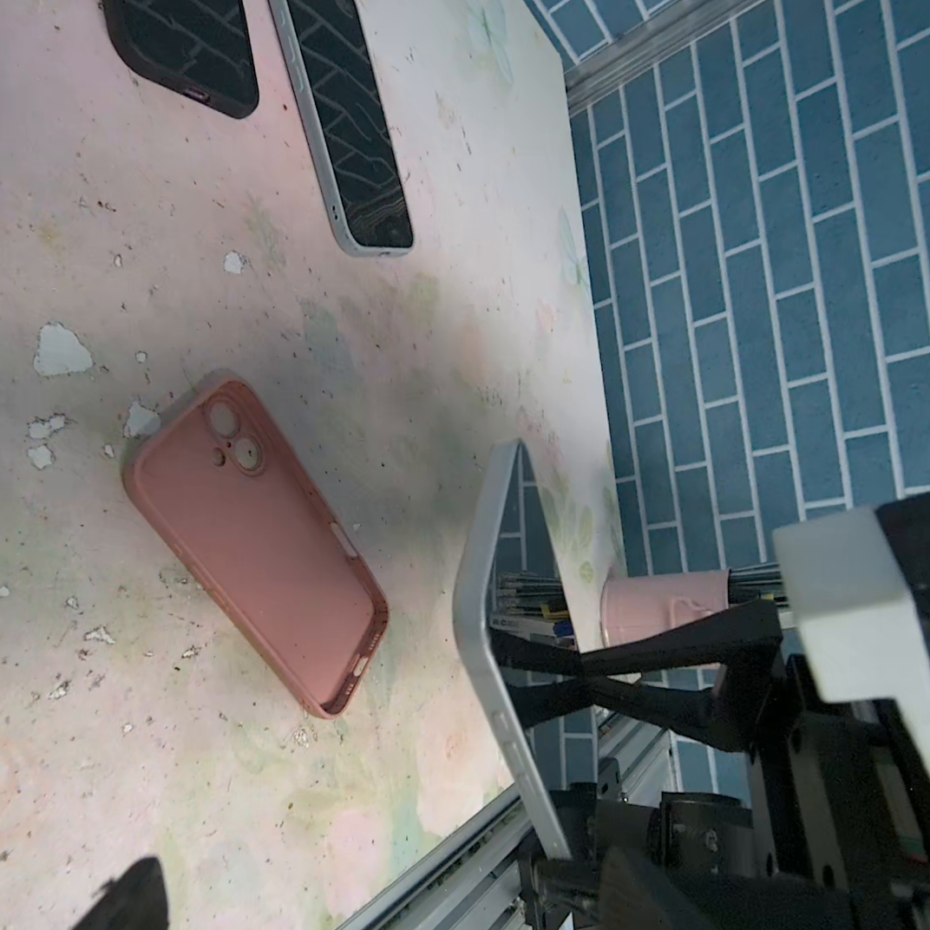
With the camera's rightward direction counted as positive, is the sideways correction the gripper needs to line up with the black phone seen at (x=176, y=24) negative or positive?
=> negative
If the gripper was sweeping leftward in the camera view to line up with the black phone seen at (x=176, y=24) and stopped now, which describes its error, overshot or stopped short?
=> stopped short
